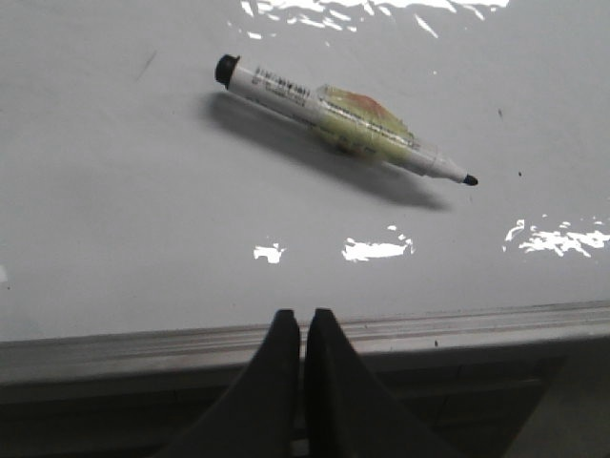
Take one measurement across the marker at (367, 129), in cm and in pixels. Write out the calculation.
Real size ≈ 12.9 cm
Edge pixels: (223, 57), (476, 183)
Size in pixels = √((476 − 223)² + (183 − 57)²) = 283 px
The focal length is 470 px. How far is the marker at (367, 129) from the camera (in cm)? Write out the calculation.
Depth = focal length × real size ÷ size in pixels = 470 × 12.9 ÷ 283 = 21.4 cm
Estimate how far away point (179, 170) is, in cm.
22.1
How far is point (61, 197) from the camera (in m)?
0.213
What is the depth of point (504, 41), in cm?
25.2
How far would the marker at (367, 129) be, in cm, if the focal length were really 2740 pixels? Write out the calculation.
Depth = focal length × real size ÷ size in pixels = 2740 × 12.9 ÷ 283 = 124.9 cm
